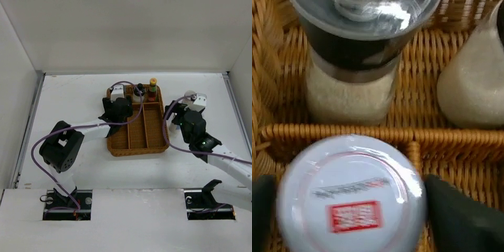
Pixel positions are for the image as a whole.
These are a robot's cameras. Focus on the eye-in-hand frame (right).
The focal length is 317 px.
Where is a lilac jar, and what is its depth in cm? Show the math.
Position in the image: (349, 219)
Edges: (276, 209), (425, 209)
Span in the image = 425 − 276 = 149 px
True span ≈ 6.2 cm
Distance from the camera = focal length × true span / span in the image = 317 × 6.2 / 149 = 13.2 cm
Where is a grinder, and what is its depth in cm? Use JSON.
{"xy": [356, 37], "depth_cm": 11.3}
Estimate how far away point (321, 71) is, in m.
0.17
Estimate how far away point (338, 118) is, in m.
0.20
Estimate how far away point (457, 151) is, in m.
0.20
